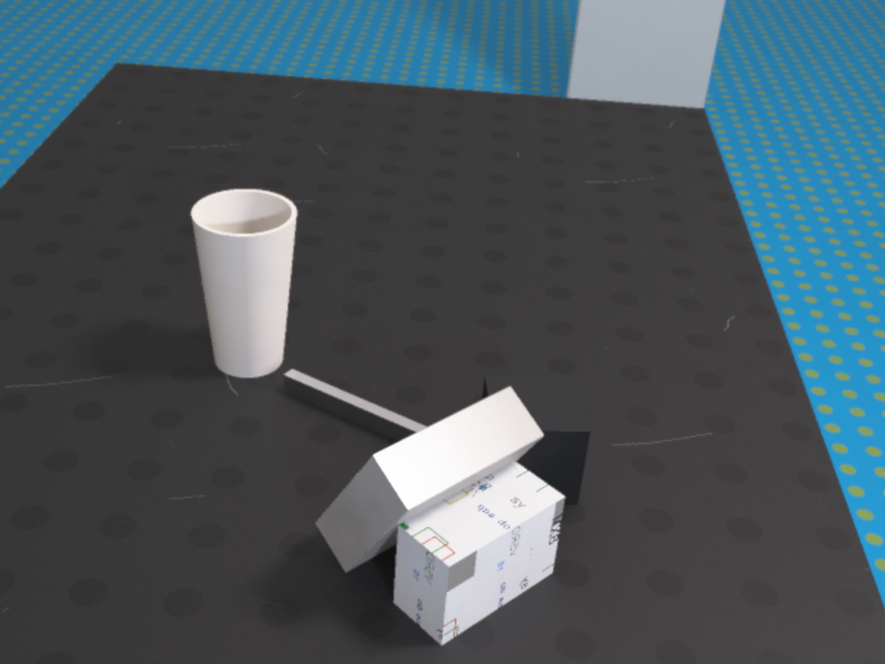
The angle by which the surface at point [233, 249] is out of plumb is 5 degrees.
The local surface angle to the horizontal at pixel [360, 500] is 90 degrees.
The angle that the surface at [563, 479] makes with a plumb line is 0 degrees.
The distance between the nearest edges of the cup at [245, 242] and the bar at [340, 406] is 0.020 metres.
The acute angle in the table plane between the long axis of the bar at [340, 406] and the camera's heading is 61 degrees.
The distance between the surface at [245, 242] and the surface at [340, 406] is 0.122 metres.
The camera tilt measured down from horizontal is 32 degrees.
